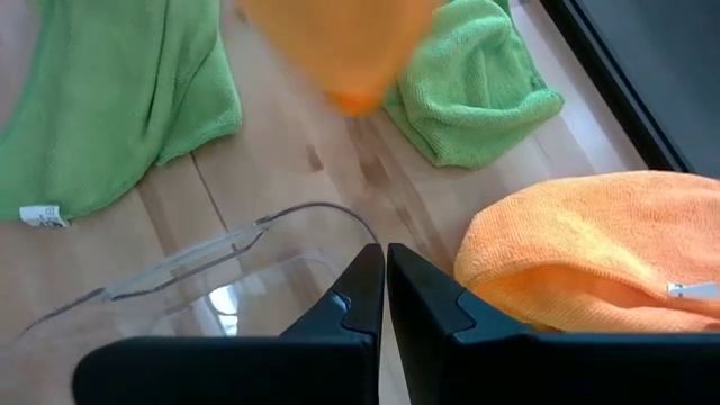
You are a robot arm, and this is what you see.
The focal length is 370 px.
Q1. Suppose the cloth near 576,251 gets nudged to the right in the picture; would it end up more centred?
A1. no

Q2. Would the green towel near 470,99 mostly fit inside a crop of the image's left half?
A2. no

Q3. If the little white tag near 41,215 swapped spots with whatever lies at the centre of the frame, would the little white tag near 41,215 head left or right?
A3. right

